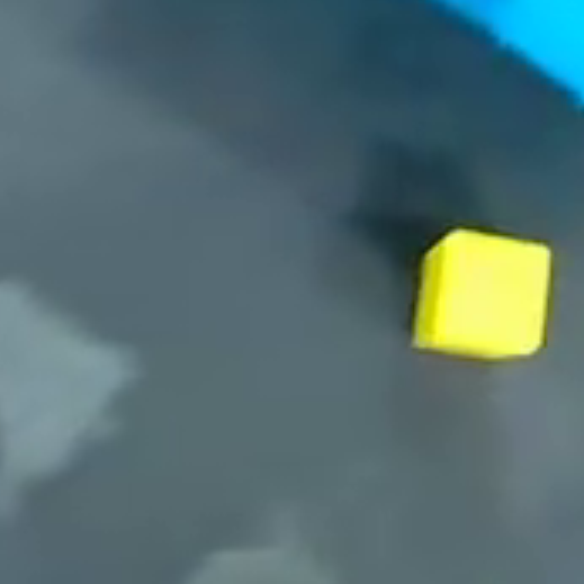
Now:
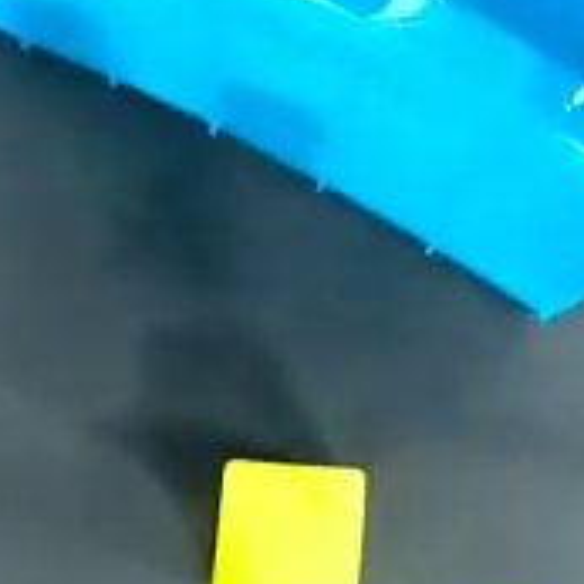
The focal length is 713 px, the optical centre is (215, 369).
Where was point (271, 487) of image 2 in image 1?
[477, 254]
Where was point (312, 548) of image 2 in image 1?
[505, 305]
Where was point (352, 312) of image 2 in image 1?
[524, 141]
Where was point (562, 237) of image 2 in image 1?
out of view
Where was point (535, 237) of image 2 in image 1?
out of view
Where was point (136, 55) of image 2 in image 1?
out of view
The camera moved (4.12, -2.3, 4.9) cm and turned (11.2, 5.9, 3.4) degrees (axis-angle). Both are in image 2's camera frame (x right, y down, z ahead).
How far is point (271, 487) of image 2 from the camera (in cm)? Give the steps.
In image 1: (477, 254)
Lens distortion: too large to triangulate
Depth by eye ~ 14.7 cm
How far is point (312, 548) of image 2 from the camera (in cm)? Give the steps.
In image 1: (505, 305)
Lens distortion: too large to triangulate
Depth by eye ~ 14.4 cm
